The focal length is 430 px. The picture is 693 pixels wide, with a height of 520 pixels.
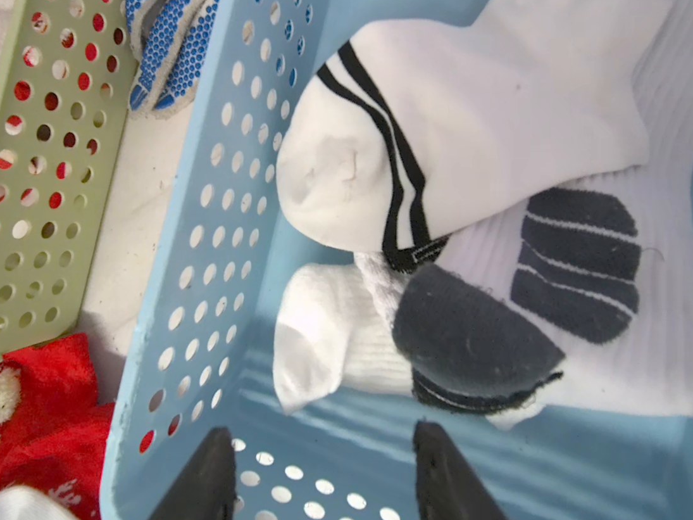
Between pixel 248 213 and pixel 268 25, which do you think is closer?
pixel 268 25

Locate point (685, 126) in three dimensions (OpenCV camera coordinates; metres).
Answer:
(0.137, -0.052, 0.177)

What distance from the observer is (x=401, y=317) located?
0.136m

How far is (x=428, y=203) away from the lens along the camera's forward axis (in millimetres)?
158

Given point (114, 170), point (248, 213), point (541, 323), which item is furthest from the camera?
point (114, 170)

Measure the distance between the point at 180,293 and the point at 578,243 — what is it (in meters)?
0.144

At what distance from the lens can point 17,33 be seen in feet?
0.527

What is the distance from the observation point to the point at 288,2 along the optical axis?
17.1 centimetres

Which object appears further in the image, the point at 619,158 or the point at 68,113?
the point at 68,113

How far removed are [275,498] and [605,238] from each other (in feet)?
0.516

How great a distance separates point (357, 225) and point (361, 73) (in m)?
0.056

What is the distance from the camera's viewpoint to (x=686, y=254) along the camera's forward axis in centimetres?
15.8

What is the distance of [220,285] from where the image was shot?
0.186 metres

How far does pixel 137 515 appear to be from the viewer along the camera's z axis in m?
0.156

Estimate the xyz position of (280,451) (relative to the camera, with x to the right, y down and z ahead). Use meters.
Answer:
(-0.032, 0.083, 0.212)

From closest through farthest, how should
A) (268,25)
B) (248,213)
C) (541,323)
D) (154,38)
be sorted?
1. (541,323)
2. (268,25)
3. (248,213)
4. (154,38)

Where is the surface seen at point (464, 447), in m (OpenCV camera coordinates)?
(0.053, 0.078, 0.210)

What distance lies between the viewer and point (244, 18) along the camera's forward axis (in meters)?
0.146

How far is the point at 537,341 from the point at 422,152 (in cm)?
6.9

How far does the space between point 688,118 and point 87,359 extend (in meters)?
0.311

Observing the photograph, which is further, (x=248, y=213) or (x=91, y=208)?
(x=91, y=208)

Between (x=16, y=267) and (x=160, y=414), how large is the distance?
4.20 inches

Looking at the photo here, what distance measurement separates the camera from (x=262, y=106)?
0.578 feet
